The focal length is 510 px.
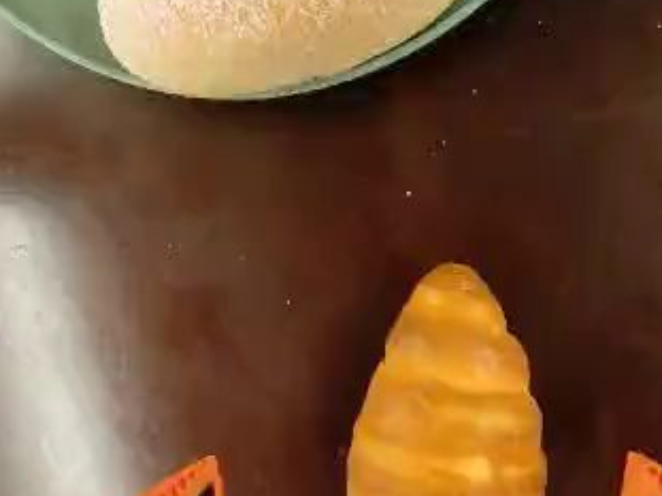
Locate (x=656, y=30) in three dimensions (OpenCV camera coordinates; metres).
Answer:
(0.110, -0.073, 0.175)

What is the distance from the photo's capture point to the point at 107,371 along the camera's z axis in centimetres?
22.1

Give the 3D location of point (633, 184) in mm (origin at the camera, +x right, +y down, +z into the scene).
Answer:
(106, -24, 174)

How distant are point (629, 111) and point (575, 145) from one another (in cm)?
2.1

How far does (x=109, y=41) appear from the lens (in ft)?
0.56

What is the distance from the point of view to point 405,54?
0.580 feet

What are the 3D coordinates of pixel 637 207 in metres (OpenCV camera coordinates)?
(0.109, -0.016, 0.173)

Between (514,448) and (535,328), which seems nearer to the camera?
(514,448)

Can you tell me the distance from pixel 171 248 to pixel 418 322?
0.343 feet

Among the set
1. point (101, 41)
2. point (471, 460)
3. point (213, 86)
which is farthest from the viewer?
point (101, 41)

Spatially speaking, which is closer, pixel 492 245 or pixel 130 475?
pixel 492 245

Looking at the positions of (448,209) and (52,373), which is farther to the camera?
(52,373)

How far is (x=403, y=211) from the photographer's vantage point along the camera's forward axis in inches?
7.61

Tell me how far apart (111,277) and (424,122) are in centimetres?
13.5

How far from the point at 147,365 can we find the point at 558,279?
166 millimetres

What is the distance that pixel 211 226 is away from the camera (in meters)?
0.21

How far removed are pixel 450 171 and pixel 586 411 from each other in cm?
10.4

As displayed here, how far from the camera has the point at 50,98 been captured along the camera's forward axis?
227mm

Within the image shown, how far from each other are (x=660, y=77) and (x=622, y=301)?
0.08 meters

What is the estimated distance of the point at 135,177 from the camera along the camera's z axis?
0.716ft

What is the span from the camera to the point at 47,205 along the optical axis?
8.93 inches

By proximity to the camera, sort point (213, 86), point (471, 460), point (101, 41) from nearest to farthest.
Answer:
point (471, 460) < point (213, 86) < point (101, 41)

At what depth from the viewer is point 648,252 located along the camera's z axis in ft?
0.56
